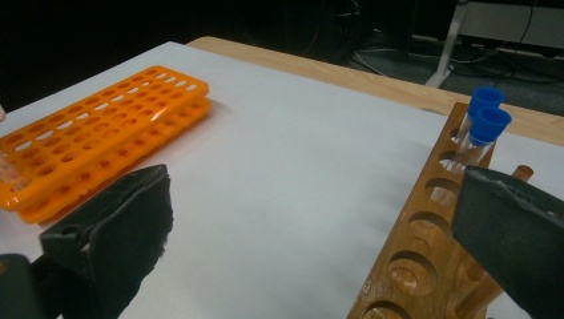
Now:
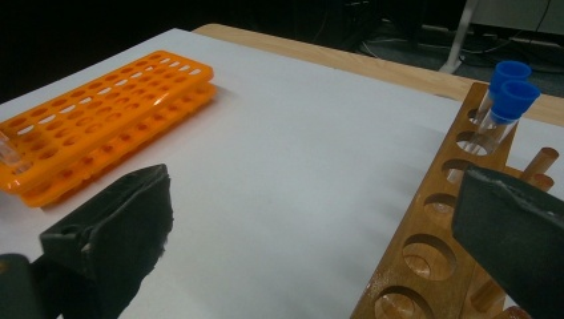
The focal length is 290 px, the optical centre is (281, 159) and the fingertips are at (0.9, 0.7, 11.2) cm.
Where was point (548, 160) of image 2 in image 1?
[524, 177]
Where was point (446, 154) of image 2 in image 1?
[429, 173]
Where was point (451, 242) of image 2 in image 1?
[434, 258]
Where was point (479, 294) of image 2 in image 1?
[462, 305]
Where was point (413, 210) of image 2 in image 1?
[398, 228]
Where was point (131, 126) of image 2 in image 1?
[128, 142]
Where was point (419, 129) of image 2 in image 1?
[407, 144]
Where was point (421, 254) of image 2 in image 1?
[408, 267]
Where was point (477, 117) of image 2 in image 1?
[459, 136]
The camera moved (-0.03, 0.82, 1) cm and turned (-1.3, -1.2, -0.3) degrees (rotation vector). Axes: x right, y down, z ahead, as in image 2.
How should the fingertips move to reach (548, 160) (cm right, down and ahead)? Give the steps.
In image 1: (524, 177)
Lens distortion: small
Corrected for the turn = (524, 177) rotated by (1.3, 1.2, 0.3) degrees = (534, 172)
Parallax in x = 534 − 548 = -14 px
Pixels from centre = 534 − 281 = 253 px
Depth = (focal length × move right − pixels from centre × move ahead) ÷ parallax = (290 × (-0.03) − 253 × 1) ÷ (-14) = (-8.7 − 253) ÷ (-14) = -261.7 ÷ (-14) = 18.7 cm
Right of the camera ≈ 17.4 cm
Down from the camera ≈ 0.1 cm
Offset = (right, down, depth) − fingertips = (17.4, 0.1, 18.7) − (0.9, 0.7, 11.2) = (16.5, -0.6, 7.5) cm
Between the fingers? no
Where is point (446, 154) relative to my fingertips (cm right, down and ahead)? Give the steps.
In image 1: (429, 173)
Lens distortion: small
Corrected for the turn = (429, 173) rotated by (1.3, 1.2, 0.3) degrees = (437, 167)
Parallax in y = 167 − 154 = 13 px
Pixels from centre = 167 − 159 = 8 px
Depth = (focal length × move down − pixels from centre × move ahead) ÷ parallax = (290 × 0.82 − 8 × 1) ÷ 13 = (237.8 − 8) ÷ 13 = 229.8 ÷ 13 = 17.7 cm
Right of the camera = (x − centre x) × depth ÷ focal length = (446 − 281) × 17.7 ÷ 290 = 10.1 cm
Down from the camera = (y − centre y) × depth ÷ focal length = (154 − 159) × 17.7 ÷ 290 = -0.3 cm
Offset = (right, down, depth) − fingertips = (10.1, -0.3, 17.7) − (0.9, 0.7, 11.2) = (9.2, -1.0, 6.5) cm
Between the fingers? no
